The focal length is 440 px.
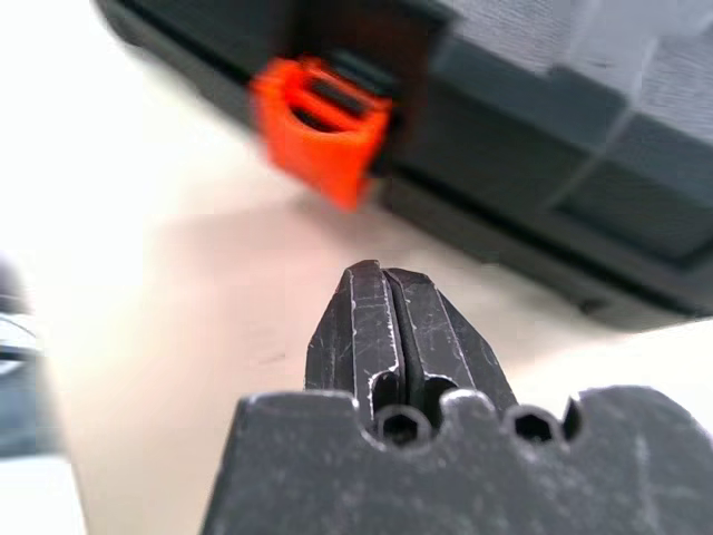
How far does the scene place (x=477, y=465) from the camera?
0.045 m

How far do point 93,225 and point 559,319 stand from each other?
0.460 feet

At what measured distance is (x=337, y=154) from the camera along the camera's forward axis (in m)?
0.097

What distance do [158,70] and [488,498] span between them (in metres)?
0.164

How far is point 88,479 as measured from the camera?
0.103m

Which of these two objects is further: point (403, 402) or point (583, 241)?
point (583, 241)

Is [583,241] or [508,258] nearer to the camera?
[583,241]

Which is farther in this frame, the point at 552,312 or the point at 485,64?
the point at 552,312

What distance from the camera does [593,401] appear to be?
2.05 inches

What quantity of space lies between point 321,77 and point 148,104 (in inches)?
3.04

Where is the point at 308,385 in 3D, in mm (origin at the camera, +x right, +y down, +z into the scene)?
(-6, 17, 62)

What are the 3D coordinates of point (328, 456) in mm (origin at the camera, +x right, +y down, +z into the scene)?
(-3, 20, 45)

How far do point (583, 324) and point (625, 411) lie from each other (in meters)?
0.090

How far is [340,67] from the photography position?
0.327 feet

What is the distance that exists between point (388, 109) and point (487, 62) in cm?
2.4

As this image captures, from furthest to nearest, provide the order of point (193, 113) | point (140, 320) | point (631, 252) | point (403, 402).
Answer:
point (193, 113)
point (140, 320)
point (631, 252)
point (403, 402)

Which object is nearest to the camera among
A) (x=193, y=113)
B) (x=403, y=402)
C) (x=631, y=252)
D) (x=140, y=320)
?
(x=403, y=402)

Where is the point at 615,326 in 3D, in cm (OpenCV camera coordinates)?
(7.7, 1.9, 13.1)

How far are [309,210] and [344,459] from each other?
0.099m

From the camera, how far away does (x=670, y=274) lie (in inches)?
3.75

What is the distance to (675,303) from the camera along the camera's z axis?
104 millimetres

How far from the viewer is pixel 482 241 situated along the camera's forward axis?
11.9cm

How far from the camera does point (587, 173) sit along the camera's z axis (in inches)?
3.30
